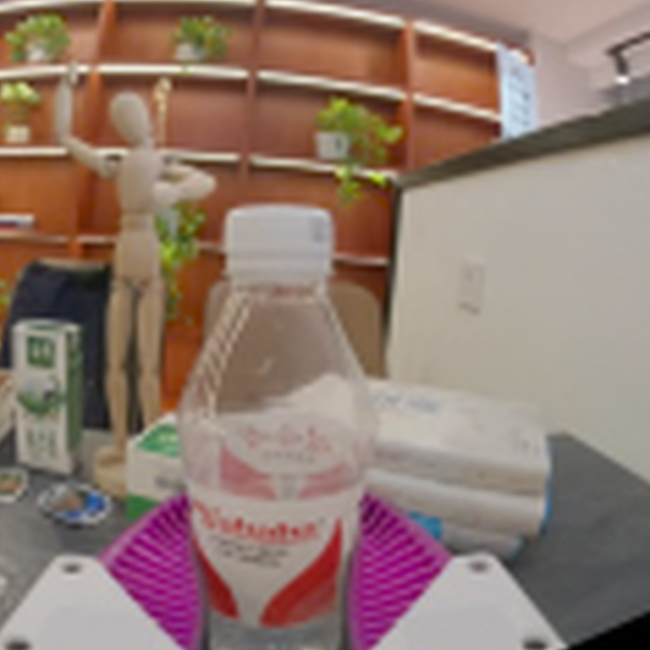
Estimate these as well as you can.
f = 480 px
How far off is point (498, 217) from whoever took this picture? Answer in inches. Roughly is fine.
31 in
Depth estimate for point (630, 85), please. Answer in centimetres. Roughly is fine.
208 cm
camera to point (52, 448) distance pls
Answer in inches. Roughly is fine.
14 in
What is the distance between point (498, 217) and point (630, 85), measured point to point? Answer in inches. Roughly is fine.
90 in
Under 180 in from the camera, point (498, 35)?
yes
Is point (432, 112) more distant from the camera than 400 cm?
no
